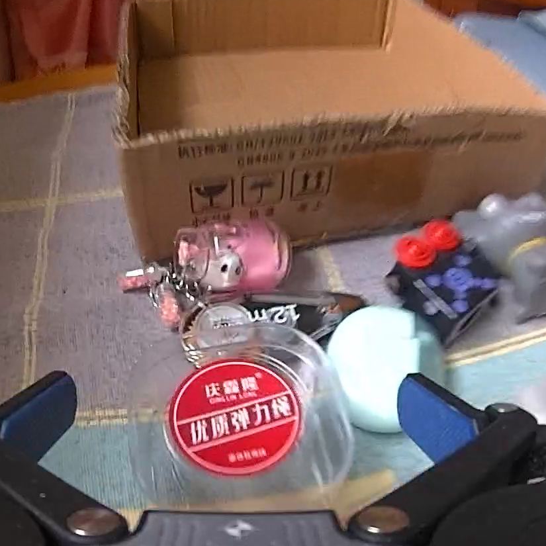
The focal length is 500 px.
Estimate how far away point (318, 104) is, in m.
0.35
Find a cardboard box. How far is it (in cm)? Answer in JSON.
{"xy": [447, 127], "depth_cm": 22.9}
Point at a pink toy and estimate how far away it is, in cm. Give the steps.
Location: (219, 255)
Edges: (175, 258), (290, 253)
Size in pixels = √((290 − 175)² + (258 − 253)²) = 115 px
Actual size ≈ 5.5 cm
Distance from the camera = focal length × actual size / size in pixels = 500 × 5.5 / 115 = 23.9 cm
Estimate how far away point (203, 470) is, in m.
0.15
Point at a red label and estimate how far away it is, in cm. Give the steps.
Location: (234, 417)
Edges: (168, 417), (300, 417)
Size in pixels = 300 − 168 = 132 px
Actual size ≈ 4.4 cm
Distance from the camera = focal length × actual size / size in pixels = 500 × 4.4 / 132 = 16.7 cm
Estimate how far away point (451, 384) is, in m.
0.21
